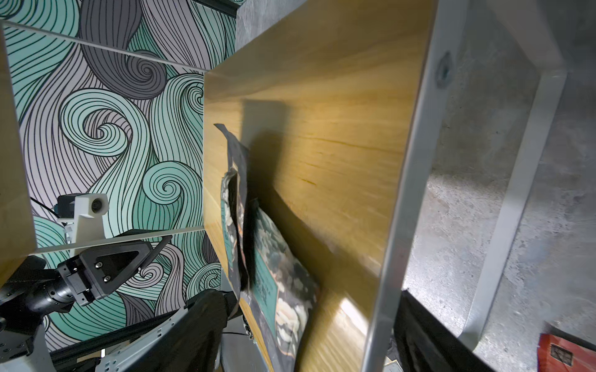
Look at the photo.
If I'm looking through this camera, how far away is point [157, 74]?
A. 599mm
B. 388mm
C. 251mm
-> A
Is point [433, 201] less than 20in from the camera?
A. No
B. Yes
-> B
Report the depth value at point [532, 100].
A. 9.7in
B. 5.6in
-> B
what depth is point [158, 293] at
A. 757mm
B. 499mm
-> A
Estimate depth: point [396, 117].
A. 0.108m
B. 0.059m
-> B
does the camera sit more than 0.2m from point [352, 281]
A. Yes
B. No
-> B
